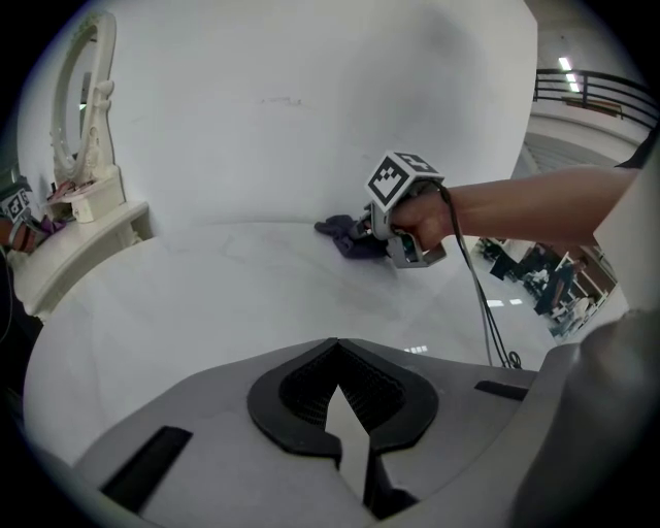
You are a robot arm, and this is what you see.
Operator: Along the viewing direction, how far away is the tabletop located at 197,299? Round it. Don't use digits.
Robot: fifteen centimetres
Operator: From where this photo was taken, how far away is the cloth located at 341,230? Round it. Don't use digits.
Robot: thirty-two centimetres
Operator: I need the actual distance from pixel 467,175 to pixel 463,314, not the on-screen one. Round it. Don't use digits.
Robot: forty-three centimetres
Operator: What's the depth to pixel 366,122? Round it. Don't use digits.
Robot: twenty-eight centimetres
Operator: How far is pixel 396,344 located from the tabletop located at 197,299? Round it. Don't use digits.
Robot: twenty-five centimetres
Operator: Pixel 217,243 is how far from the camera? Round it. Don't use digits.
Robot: twenty-four centimetres
